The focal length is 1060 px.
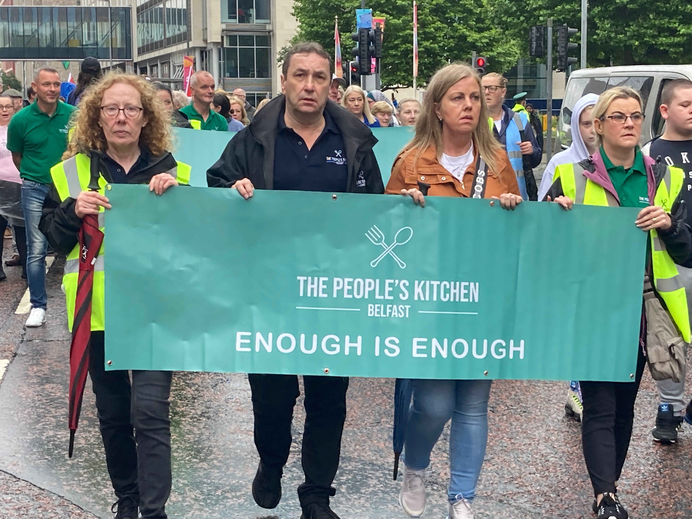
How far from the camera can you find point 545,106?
71.3 meters

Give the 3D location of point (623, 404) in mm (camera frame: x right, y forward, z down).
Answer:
(1144, 4387, 596)

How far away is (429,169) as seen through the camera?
4316 mm

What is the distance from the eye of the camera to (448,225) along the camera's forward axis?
13.5 feet

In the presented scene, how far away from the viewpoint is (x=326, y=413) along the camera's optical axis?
435cm

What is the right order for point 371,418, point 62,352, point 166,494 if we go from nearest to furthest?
point 166,494 → point 371,418 → point 62,352

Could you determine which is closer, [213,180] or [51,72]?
[213,180]

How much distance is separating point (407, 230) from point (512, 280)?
455mm

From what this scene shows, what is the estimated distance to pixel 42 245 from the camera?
885cm

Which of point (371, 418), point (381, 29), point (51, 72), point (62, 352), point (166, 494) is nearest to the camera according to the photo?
point (166, 494)

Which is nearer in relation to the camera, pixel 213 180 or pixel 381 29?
pixel 213 180

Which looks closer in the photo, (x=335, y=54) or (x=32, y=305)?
(x=32, y=305)

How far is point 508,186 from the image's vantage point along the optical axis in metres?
4.41

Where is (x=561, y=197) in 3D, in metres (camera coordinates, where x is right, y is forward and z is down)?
(0.84, 4.13, -0.24)

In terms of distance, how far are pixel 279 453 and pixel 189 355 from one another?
64cm

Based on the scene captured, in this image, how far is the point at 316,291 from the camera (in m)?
4.12

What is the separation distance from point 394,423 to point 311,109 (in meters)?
1.51

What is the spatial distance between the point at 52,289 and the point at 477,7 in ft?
155

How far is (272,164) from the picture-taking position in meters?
4.20

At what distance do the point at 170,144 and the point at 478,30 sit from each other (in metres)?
52.9

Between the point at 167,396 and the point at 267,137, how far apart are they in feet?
3.52

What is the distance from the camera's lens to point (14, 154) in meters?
9.20

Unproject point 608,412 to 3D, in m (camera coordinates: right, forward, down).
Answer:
(1.05, 4.25, 0.61)
